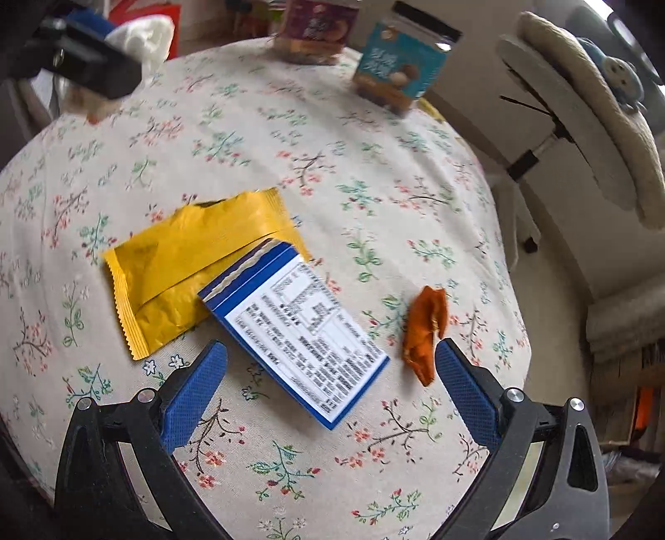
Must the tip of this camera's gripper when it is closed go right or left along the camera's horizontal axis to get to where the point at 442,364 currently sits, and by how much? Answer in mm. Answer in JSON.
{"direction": "right", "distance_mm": 47}

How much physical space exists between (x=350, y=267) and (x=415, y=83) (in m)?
0.252

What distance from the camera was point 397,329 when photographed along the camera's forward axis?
176 millimetres

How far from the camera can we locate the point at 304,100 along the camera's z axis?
0.244m

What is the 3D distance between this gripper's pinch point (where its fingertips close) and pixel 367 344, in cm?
2.4

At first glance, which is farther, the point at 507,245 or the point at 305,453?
the point at 507,245

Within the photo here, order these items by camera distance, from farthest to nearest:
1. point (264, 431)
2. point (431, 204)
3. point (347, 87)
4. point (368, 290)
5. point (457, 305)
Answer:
1. point (347, 87)
2. point (431, 204)
3. point (457, 305)
4. point (368, 290)
5. point (264, 431)

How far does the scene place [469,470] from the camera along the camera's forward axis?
0.472 ft

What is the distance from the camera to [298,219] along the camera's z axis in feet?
0.601

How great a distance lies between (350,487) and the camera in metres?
0.121

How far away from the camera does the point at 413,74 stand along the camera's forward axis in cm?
23.0

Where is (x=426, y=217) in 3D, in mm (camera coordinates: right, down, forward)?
(91, -53, 233)

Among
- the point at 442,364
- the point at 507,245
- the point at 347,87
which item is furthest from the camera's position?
the point at 507,245

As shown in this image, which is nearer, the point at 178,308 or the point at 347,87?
the point at 178,308

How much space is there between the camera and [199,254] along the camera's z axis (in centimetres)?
13.5

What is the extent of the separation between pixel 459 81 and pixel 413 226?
1074 millimetres

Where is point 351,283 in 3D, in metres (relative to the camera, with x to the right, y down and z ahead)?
(0.013, 0.009, 0.177)

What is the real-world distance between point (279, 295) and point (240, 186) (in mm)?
100

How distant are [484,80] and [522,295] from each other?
0.879 meters

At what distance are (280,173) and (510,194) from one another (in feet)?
2.399

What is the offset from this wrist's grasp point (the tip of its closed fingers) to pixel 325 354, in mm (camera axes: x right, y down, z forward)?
(-5, 7, 2)

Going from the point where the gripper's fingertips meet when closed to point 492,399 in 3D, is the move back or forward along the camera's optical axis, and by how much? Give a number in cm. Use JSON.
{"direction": "back", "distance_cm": 6.6}

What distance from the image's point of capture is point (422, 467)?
0.451 ft

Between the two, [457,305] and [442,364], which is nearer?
[442,364]

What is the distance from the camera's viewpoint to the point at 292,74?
26.4 centimetres

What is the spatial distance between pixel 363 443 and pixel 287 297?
105 mm

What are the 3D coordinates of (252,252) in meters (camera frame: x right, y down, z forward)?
(-0.047, -0.011, 0.144)
